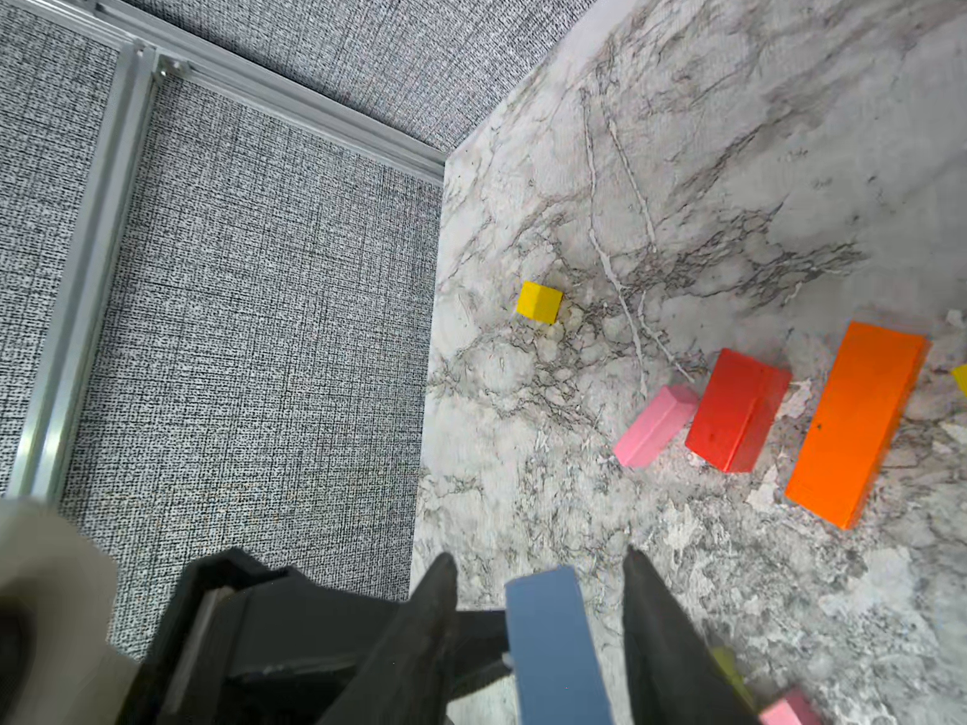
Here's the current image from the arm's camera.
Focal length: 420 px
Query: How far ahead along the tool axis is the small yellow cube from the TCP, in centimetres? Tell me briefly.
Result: 31.4 centimeters or so.
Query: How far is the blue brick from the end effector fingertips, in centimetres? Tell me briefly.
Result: Looks like 1.6 centimeters.
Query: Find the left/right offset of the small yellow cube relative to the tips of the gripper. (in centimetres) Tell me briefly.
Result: Roughly 0.4 centimeters left for the small yellow cube.
